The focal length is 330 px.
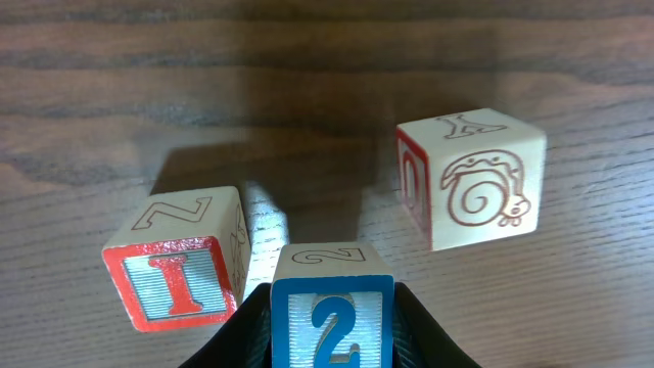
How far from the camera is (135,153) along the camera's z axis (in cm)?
10.3

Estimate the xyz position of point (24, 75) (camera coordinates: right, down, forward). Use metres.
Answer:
(-0.085, -0.030, 0.091)

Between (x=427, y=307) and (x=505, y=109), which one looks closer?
(x=505, y=109)

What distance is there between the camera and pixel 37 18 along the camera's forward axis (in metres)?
0.086

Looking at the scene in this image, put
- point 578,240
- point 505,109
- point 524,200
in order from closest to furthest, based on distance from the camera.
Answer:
point 524,200, point 505,109, point 578,240

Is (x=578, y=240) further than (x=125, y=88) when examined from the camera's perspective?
Yes

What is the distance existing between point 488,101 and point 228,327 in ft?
0.323

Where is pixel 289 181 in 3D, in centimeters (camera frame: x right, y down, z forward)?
(-1.3, -0.1, 11.1)

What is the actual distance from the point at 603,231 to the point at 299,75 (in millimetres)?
134

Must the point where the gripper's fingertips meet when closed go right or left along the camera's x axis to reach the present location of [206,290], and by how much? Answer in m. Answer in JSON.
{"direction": "left", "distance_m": 0.032}

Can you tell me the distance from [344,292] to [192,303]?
4.3 cm

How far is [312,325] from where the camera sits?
8.1cm

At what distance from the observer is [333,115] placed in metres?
0.103

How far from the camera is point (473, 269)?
0.134 m

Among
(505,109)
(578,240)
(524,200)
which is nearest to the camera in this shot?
(524,200)

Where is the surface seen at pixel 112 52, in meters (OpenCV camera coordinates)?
(-0.060, -0.036, 0.091)

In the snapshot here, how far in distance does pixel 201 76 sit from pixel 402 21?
0.059 m

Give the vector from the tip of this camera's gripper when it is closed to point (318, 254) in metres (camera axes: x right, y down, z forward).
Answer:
(-0.002, -0.013, 0.003)

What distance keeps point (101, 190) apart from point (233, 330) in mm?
74

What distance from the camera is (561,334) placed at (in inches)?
6.12

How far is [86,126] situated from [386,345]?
4.15 inches

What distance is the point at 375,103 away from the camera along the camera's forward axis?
0.103 m

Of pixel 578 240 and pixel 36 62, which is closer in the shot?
pixel 36 62

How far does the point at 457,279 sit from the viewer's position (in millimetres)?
135

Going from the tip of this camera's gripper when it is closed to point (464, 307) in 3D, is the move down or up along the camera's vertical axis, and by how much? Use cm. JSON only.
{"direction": "down", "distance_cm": 1.9}

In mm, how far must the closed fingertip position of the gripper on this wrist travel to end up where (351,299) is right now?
16

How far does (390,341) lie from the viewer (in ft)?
0.273
